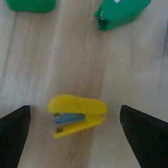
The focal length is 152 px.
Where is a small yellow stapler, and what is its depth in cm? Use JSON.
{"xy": [76, 116], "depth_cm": 9.9}
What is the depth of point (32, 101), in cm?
11.5
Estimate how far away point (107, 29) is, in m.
0.12
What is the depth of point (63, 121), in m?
0.10
